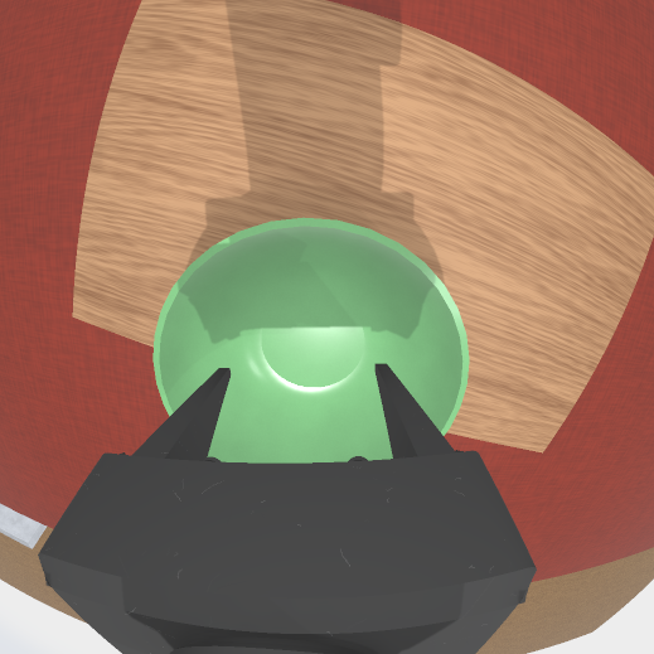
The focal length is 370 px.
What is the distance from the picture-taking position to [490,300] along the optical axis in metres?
0.186

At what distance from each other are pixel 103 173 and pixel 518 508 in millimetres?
377

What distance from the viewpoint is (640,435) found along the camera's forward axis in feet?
0.754

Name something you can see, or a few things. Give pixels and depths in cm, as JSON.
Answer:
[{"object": "bowl", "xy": [310, 340], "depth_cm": 19.1}]

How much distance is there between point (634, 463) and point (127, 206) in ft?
1.460

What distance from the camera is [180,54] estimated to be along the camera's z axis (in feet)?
0.452

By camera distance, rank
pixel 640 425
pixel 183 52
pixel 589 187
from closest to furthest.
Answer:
pixel 183 52, pixel 589 187, pixel 640 425

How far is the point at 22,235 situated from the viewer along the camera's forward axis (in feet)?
0.559

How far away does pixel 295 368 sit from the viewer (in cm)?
19.7

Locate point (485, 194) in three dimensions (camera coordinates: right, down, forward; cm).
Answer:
(8.0, -6.6, 16.5)

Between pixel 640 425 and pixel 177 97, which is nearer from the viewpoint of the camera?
pixel 177 97

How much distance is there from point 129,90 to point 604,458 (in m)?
0.422

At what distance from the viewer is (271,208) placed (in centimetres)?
16.9

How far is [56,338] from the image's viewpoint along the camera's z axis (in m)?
0.197

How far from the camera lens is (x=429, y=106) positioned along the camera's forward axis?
5.89 inches

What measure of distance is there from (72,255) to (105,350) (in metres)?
0.063

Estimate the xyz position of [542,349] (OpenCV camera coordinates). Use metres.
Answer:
(0.131, 0.014, 0.197)

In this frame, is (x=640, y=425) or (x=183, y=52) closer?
(x=183, y=52)
